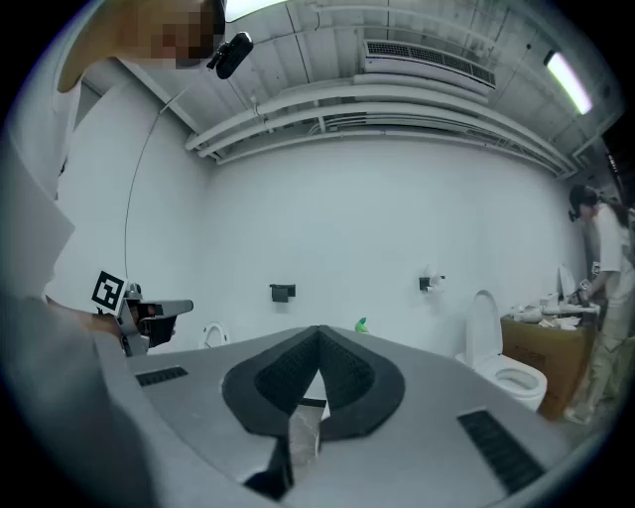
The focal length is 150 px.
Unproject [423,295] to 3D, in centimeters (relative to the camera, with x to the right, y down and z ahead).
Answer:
(78.0, 33.0, 97.9)

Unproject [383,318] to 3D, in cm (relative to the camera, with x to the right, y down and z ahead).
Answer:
(46.9, 50.0, 100.6)

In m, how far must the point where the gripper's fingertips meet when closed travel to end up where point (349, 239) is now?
1.079

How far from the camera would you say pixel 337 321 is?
1.058 meters

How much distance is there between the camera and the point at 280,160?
1.413m

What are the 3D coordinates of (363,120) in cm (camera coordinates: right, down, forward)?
(43.0, -130.7, 117.0)

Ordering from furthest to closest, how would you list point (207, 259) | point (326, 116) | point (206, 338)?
point (207, 259), point (326, 116), point (206, 338)

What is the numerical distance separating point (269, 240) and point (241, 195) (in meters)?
0.641

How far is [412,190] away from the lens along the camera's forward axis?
3.687ft

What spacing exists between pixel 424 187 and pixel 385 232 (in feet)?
1.943

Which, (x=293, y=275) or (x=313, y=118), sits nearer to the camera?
(x=293, y=275)

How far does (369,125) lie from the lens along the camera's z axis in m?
1.220

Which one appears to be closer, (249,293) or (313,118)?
(249,293)

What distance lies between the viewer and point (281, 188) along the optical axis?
4.402 ft

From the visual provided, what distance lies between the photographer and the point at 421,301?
975mm

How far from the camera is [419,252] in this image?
1.038 meters

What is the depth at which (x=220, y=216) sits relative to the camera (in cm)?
142.0

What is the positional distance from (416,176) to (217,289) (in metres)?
2.161

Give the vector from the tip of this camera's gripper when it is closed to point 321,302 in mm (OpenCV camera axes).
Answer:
(20, 332, 999)

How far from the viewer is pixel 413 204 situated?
1.103 meters

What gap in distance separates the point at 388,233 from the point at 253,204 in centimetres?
126.2

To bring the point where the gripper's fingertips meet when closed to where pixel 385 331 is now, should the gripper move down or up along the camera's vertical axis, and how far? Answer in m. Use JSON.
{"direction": "down", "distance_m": 0.546}

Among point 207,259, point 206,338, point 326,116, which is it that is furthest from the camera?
point 207,259

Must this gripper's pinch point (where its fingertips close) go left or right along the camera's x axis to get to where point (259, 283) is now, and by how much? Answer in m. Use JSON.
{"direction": "left", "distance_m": 0.517}

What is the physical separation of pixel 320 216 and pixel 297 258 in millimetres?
397

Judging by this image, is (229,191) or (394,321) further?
(229,191)

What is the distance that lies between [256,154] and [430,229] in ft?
6.461
